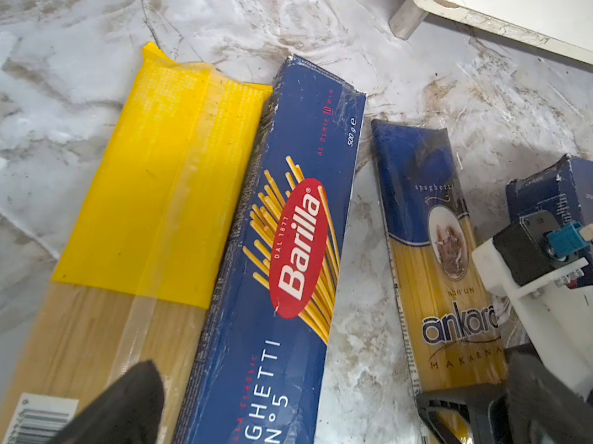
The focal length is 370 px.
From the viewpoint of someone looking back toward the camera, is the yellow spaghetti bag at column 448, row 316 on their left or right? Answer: Left
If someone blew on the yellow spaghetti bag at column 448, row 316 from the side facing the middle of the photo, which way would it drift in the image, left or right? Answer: Right
